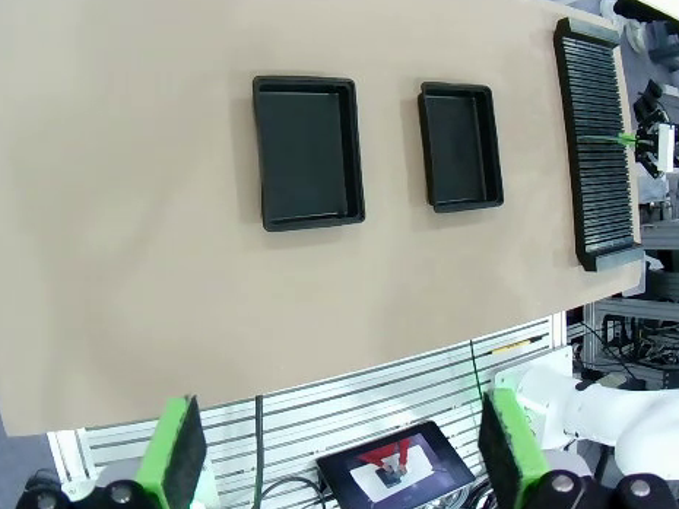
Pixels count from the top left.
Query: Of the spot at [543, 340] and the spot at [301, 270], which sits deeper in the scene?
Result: spot at [543, 340]
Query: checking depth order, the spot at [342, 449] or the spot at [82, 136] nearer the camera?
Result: spot at [82, 136]
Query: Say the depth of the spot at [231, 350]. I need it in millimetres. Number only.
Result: 633
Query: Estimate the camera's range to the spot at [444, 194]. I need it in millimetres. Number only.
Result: 774
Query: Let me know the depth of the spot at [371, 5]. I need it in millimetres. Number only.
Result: 703
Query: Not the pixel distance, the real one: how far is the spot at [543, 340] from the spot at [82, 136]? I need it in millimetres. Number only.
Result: 978
